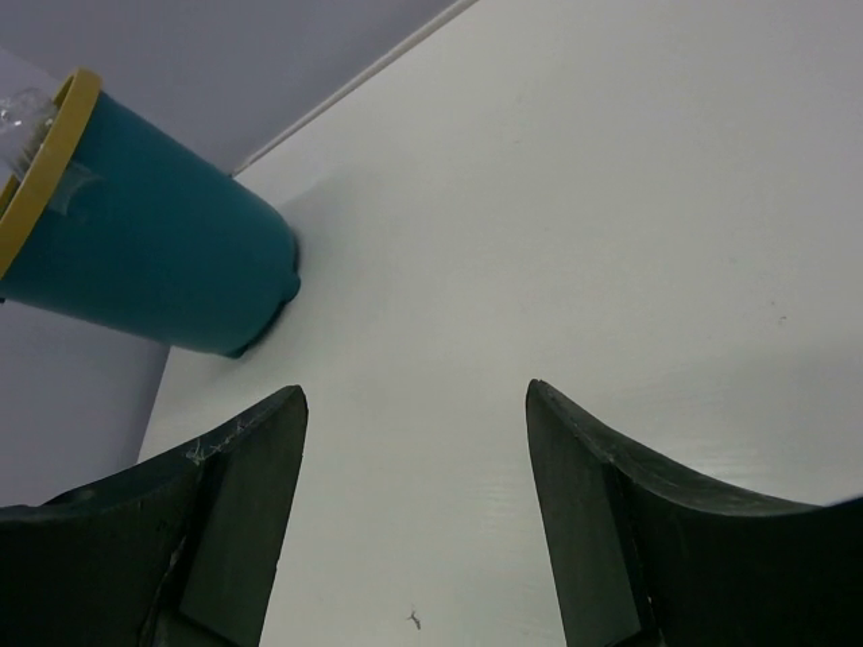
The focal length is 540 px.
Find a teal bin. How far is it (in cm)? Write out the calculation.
Position in the image: (130, 236)
Edge pixels: (28, 170), (254, 340)
Size in the image = sqrt((254 - 28)^2 + (340 - 170)^2) = 283 px
True size: about 27.3 cm
Depth = focal length * true size / size in the image = 540 * 27.3 / 283 = 52.1 cm
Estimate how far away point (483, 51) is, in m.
0.56
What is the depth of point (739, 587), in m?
0.05
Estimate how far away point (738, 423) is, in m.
0.27
